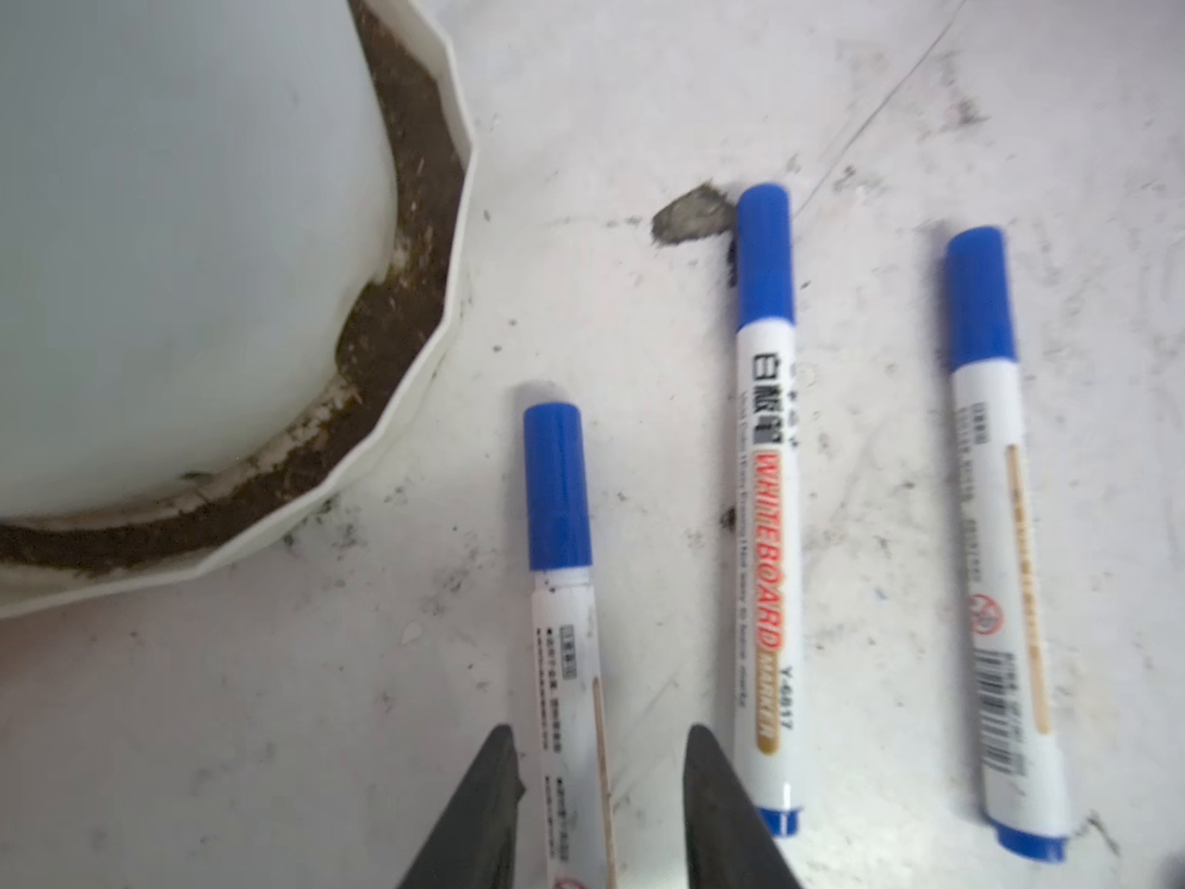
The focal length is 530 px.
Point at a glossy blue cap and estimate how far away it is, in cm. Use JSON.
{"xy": [767, 283], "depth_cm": 12.6}
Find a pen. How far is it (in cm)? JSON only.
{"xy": [1026, 798], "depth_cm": 11.1}
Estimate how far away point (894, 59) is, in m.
0.156
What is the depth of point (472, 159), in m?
0.115
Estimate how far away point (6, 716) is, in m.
0.106
